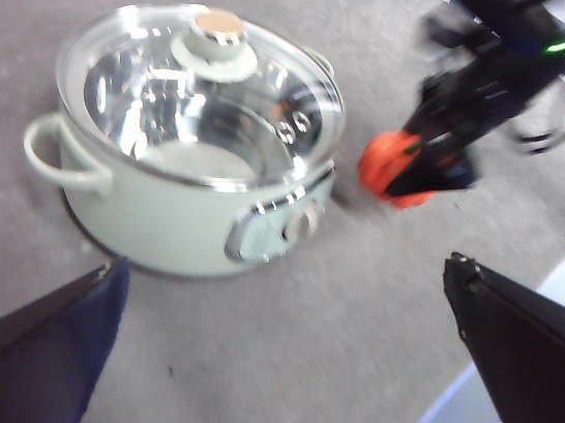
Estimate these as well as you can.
The pot has a width of 235 millimeters.
Ranking the pumpkin and the pot by depth, the farther comes out as the pumpkin.
The pumpkin near x=395, y=168 lies at a distance from the pot near x=194, y=195 of about 216 millimeters.
